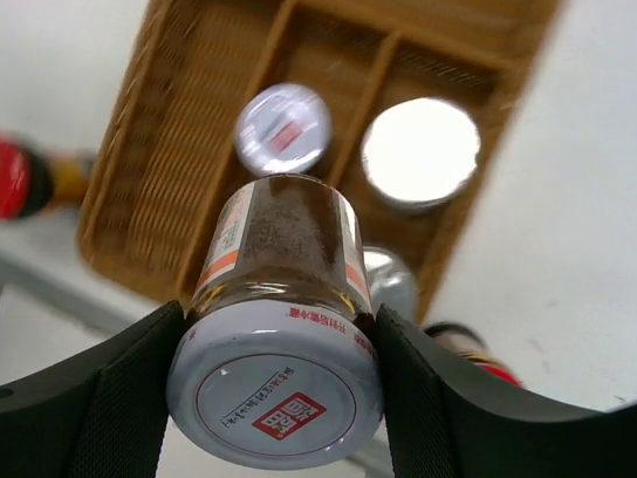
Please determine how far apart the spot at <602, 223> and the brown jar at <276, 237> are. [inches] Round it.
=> 14
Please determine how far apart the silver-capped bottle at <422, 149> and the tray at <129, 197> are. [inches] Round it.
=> 11
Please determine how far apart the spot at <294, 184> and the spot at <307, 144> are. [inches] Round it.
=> 6
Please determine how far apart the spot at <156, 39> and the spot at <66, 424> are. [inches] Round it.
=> 14
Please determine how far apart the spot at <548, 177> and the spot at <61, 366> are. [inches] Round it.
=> 16
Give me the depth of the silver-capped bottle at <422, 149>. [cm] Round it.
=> 25
